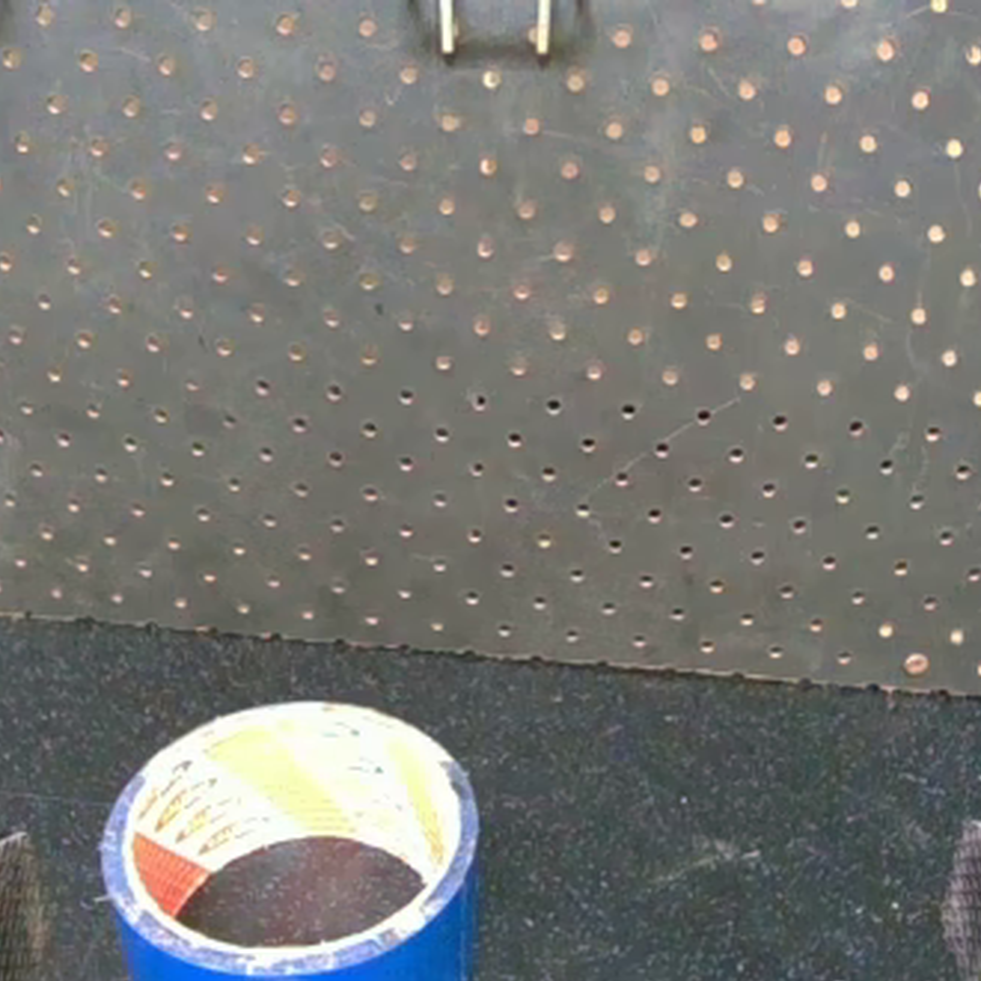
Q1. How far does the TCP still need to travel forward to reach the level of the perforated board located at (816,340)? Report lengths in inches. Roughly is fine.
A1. 9 inches

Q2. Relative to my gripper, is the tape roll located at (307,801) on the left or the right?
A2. Left

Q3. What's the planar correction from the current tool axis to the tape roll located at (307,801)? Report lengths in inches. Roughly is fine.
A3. 2 inches left, then 5 inches down

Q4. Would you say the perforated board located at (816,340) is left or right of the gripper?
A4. Right

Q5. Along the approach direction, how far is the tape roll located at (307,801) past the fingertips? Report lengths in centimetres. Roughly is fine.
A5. 14 centimetres

